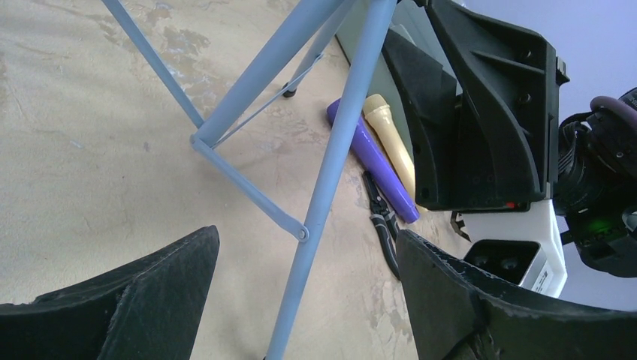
Prompt: Determine whether the gripper is lined up with the leg at (319, 202) to a tolerance of 2 in.
Response: Yep

Prompt: Based on this wrist cam shot, is the purple microphone left of where the TCP is now?
Response: Nope

Prompt: Is the leg at (319, 202) beyond where the jaws end up after a 0.7 in advance along their pointing direction?
Response: Yep

Prompt: What's the camera depth reading for the purple microphone, in inches?
Response: 20.4

